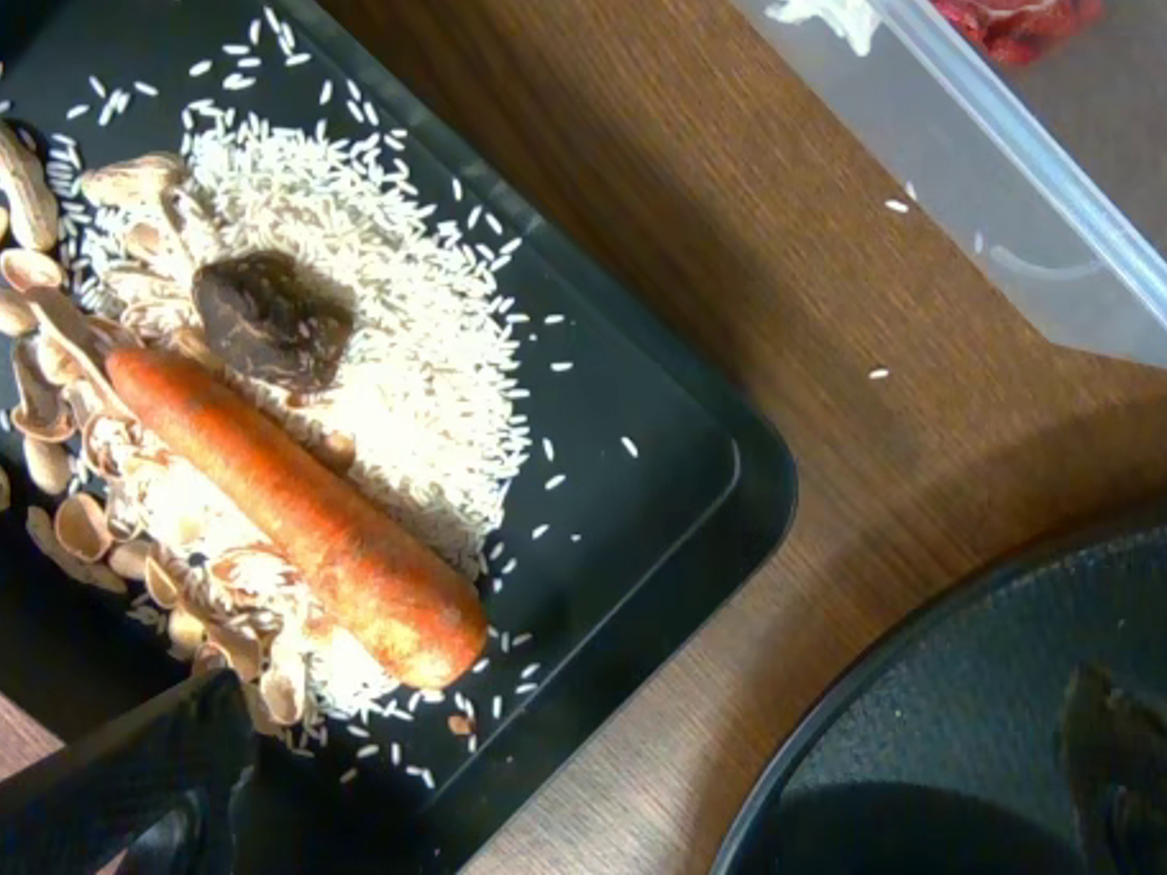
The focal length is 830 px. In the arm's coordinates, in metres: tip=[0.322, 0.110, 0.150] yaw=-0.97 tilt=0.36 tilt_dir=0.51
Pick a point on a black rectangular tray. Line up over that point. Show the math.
Black rectangular tray: at (669, 518)
Spot straight below the gripper: (645, 480)
Gap right in the picture: about 0.007 m
Gap up in the picture: about -0.012 m
Picture right, in the arm's axes = (cos(yaw), sin(yaw)) = (cos(-0.97), sin(-0.97)) = (0.565, -0.825)
Picture up, in the arm's axes = (-sin(yaw), cos(yaw)) = (0.825, 0.565)
Move = gap right * picture right + gap up * picture up = 0.007 * (0.565, -0.825) + (-0.012) * (0.825, 0.565) = (-0.006, -0.013) m
Goal = tip + move = (0.322, 0.110) + (-0.006, -0.013) = (0.316, 0.097) m
Distance to move = sqrt((-0.006)^2 + (-0.013)^2) = 0.014 m
Lined up before the move (within 0.02 m)? 0.014 < 0.02, so yes
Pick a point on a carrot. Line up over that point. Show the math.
Carrot: at (395, 594)
Spot straight below the gripper: (645, 480)
Gap right in the picture: about -0.067 m
Gap up in the picture: about -0.025 m
Picture right, in the arm's axes = (cos(yaw), sin(yaw)) = (cos(-0.97), sin(-0.97)) = (0.565, -0.825)
Picture up, in the arm's axes = (-sin(yaw), cos(yaw)) = (0.825, 0.565)
Move = gap right * picture right + gap up * picture up = -0.067 * (0.565, -0.825) + (-0.025) * (0.825, 0.565) = (-0.058, 0.041) m
Goal = tip + move = (0.322, 0.110) + (-0.058, 0.041) = (0.264, 0.151) m
Distance to move = sqrt((-0.058)^2 + 0.041^2) = 0.071 m
Lined up before the move (within 0.02 m)? 0.071 >= 0.02, so no
